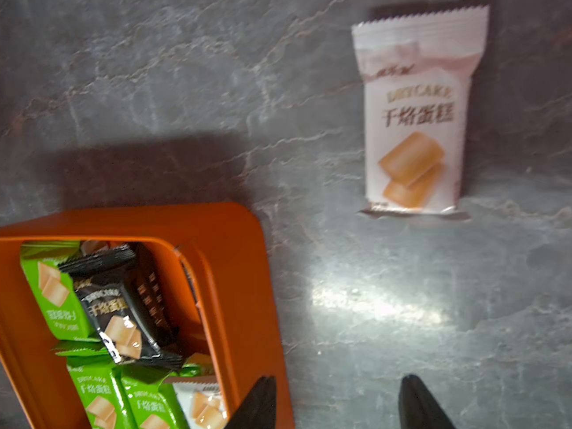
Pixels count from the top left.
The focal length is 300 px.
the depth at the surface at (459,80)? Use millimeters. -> I'd estimate 114 millimeters.
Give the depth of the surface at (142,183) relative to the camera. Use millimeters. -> It's roughly 228 millimeters from the lens.
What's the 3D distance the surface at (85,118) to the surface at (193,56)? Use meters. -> Close to 0.100 meters.
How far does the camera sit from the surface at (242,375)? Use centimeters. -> 16.6 centimeters.
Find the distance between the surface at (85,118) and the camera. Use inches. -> It's 9.2 inches away.
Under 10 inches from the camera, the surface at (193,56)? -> yep
